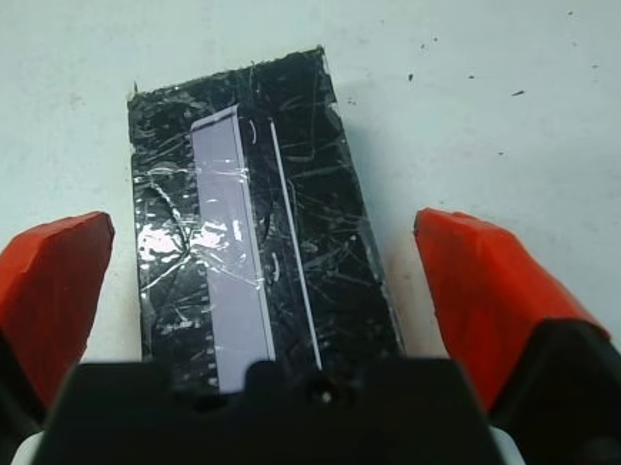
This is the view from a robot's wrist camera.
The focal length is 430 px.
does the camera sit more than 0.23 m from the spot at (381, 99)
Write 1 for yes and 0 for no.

0

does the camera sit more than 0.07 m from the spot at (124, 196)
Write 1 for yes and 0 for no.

1

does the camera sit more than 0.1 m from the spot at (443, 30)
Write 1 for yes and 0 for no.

1

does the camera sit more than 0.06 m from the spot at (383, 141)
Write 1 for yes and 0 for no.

1

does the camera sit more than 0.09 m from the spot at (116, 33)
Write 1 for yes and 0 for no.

1

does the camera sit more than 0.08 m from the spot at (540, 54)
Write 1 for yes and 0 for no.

1

